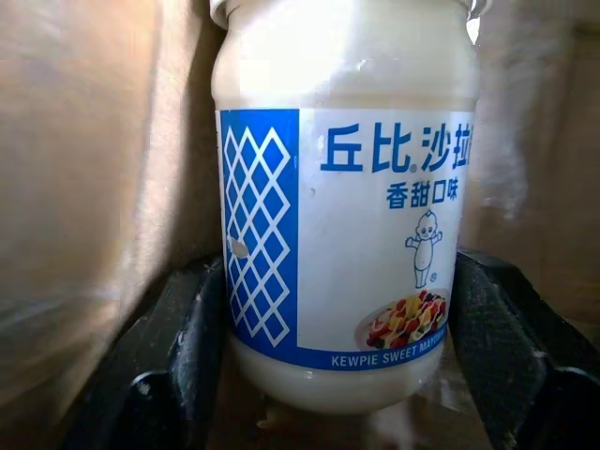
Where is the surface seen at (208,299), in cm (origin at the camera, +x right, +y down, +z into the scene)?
(-1.8, 1.5, 7.5)

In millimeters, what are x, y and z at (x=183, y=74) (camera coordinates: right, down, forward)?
(-24, -32, 78)

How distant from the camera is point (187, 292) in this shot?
0.072 meters

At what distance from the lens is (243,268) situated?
7.7 cm

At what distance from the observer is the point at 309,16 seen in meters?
0.063

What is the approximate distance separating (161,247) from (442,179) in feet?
0.194

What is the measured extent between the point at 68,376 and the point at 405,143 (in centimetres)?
7.3

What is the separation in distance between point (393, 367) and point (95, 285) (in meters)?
0.061

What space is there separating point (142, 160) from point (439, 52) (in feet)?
0.197

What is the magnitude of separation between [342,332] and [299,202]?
27mm

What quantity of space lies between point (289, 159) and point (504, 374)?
5.5 centimetres

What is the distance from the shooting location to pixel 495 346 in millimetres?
70

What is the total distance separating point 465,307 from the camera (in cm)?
8.2

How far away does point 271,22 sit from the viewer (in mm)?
65

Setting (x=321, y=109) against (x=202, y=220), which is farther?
(x=202, y=220)

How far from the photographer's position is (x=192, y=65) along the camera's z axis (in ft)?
0.259

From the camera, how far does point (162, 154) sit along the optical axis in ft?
0.255

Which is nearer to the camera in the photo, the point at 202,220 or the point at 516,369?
the point at 516,369

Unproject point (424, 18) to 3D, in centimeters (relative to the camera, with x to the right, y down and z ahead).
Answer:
(2.3, -3.7, 6.5)

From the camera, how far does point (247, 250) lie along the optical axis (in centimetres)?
7.5
